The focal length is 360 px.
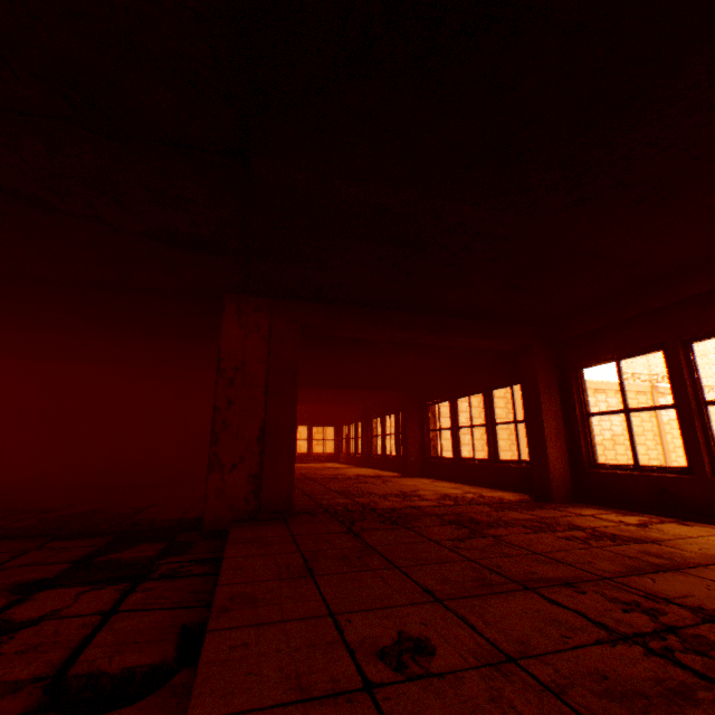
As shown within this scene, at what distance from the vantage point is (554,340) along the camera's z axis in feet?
18.7

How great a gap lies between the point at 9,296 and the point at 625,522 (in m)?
7.70

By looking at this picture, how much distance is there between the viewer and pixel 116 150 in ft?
7.77

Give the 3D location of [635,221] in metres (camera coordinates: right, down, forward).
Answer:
(2.41, -1.18, 3.10)

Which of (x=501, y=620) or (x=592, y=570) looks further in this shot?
(x=592, y=570)

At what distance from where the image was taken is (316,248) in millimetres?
3496

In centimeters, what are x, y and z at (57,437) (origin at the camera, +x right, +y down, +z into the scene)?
(-652, 174, 777)

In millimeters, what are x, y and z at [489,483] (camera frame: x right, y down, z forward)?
(2640, 2506, 7129)

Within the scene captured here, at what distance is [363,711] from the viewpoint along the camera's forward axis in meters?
1.06

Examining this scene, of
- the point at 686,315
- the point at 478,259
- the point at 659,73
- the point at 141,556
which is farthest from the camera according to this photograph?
the point at 686,315

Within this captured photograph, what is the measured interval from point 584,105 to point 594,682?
271 cm

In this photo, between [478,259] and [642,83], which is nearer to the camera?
[642,83]

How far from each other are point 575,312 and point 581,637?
15.4 feet

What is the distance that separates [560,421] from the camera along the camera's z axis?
216 inches

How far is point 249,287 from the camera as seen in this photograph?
14.8ft

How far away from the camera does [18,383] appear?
25.6 ft

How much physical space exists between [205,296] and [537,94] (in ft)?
13.2

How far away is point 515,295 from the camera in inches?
181

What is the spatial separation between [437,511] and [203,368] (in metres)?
6.59

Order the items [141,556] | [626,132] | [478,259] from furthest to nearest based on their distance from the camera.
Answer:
[478,259] > [141,556] > [626,132]

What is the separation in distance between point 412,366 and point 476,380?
5.03 ft

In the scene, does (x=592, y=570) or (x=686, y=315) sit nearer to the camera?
(x=592, y=570)

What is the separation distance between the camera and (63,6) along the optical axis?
1577 mm
